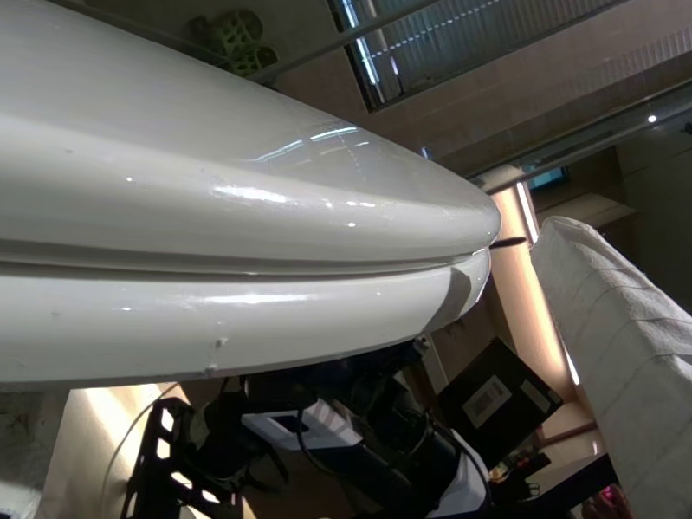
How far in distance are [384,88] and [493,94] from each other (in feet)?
0.956

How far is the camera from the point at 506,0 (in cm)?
153.2

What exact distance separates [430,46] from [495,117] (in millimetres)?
260

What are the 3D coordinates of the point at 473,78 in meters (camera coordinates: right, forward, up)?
(0.334, 1.568, 0.484)

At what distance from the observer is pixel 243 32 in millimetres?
1450

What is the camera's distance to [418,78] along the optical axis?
1.568m

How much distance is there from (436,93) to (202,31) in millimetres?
646

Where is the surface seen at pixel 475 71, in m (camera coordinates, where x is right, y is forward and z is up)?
(0.337, 1.564, 0.502)

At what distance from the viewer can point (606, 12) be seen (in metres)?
1.557

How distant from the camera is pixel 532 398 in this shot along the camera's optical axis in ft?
3.246

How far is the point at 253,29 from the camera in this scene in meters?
1.451

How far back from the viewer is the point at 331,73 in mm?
1512

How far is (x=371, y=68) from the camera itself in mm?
1550

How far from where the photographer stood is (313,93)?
1.524 meters

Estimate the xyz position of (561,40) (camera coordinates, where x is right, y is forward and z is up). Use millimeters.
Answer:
(556, 1563, 574)
